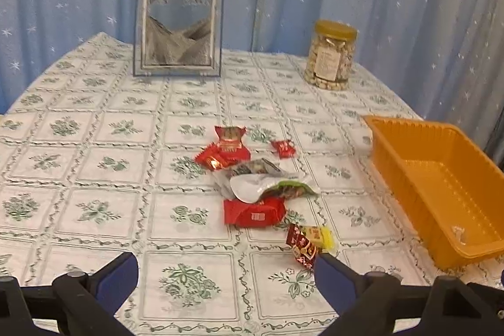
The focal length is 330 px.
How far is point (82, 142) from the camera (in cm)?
43.3
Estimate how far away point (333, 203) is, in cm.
38.6
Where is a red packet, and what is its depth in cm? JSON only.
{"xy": [253, 213], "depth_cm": 33.1}
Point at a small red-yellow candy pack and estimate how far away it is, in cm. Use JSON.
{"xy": [308, 243], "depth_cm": 30.1}
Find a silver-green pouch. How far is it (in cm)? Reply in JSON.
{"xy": [266, 186], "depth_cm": 33.6}
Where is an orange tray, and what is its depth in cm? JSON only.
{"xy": [451, 199], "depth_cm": 41.5}
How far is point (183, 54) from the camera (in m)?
0.601
